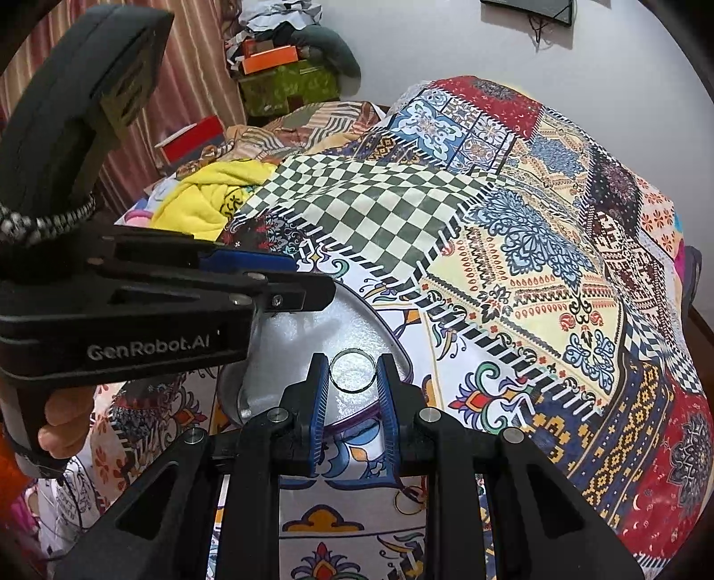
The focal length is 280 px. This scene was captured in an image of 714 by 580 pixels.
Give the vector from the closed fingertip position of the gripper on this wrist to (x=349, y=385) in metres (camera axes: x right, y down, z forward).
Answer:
(0.000, 0.008, 0.000)

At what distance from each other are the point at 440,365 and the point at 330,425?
82mm

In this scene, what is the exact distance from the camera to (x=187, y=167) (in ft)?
2.247

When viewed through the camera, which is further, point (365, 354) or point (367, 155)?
point (367, 155)

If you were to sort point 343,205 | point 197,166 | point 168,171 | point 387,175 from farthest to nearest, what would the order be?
point 168,171 > point 197,166 > point 387,175 > point 343,205

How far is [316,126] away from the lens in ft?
2.699

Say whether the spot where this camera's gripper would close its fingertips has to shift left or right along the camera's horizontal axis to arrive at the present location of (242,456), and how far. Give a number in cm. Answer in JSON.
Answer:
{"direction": "left", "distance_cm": 2.8}

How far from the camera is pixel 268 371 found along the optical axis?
0.469 ft

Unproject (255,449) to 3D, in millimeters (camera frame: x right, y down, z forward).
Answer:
(-24, 40, 61)

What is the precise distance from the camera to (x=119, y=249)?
92 millimetres

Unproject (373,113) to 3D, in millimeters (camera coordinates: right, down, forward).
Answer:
(85, -601, 768)

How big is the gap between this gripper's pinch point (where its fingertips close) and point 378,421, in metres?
0.043

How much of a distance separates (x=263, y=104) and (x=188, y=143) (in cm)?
64.3

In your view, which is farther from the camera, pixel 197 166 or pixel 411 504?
pixel 197 166

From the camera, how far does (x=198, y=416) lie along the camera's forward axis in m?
0.152

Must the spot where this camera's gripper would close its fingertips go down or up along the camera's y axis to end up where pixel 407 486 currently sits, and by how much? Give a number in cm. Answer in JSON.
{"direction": "down", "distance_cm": 6.9}

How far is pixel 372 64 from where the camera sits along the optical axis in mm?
1124

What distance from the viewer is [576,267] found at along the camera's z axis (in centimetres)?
16.6

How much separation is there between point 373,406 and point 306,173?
288 mm

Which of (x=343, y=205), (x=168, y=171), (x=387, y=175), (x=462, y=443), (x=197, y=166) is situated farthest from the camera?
(x=168, y=171)

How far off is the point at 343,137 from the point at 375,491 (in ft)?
1.921

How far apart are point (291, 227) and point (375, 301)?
9.6cm

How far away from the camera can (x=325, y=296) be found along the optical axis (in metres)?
0.134

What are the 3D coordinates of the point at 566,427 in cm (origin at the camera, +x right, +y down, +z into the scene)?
(14.0, 8.5, 11.8)

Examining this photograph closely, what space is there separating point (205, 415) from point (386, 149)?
43.5 centimetres

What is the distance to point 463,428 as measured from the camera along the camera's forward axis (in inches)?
2.64

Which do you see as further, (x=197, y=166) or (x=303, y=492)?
(x=197, y=166)
